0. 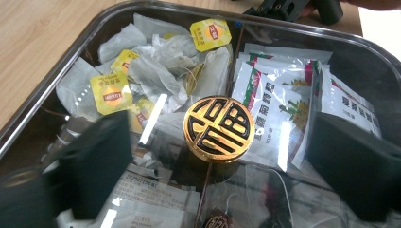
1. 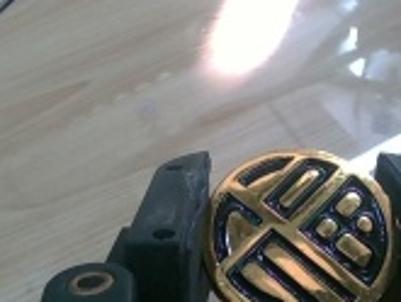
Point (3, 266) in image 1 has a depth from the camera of 21.4 centimetres.
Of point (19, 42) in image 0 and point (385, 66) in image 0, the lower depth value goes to point (385, 66) in image 0.
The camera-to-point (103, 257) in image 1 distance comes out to 21.1 centimetres.
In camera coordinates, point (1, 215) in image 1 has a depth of 22.9 centimetres.
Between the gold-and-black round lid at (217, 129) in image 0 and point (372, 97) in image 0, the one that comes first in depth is the gold-and-black round lid at (217, 129) in image 0.
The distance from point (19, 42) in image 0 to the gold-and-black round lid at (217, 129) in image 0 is 29.4 centimetres.
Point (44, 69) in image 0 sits 22.9 centimetres from the camera.
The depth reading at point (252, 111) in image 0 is 14.1 centimetres.
